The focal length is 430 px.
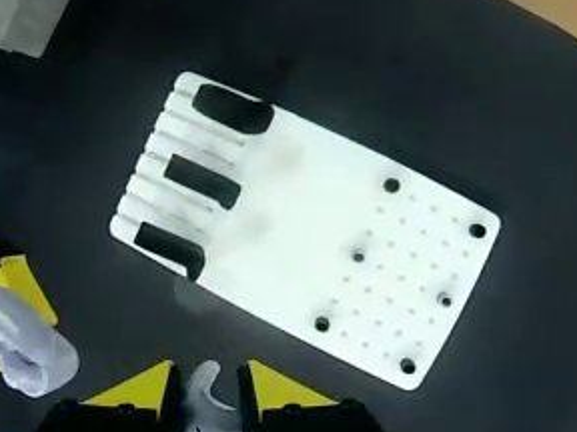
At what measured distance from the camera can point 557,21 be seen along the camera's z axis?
1.029 meters

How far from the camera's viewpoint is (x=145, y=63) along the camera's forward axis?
35.3 cm

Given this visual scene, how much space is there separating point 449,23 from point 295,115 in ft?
0.540

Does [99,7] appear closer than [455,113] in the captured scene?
No

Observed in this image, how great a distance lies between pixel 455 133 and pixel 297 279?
0.176 m

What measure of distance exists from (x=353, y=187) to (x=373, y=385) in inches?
6.45

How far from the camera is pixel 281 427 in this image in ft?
0.263

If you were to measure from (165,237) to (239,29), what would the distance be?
191 mm

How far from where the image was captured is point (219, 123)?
0.320 meters

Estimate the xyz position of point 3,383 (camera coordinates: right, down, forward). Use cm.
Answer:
(-31.1, 19.1, 36.7)

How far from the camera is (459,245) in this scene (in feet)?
1.045

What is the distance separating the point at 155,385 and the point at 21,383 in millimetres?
110

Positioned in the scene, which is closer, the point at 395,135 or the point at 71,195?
the point at 395,135

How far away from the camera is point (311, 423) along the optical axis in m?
0.082

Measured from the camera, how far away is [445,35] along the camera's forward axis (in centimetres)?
32.7

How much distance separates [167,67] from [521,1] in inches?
47.69

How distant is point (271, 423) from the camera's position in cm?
8.1

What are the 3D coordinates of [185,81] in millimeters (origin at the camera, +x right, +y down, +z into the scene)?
(-86, -116, 341)

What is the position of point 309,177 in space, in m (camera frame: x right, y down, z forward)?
(0.017, -0.030, 0.331)

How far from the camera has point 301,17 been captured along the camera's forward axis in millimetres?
339
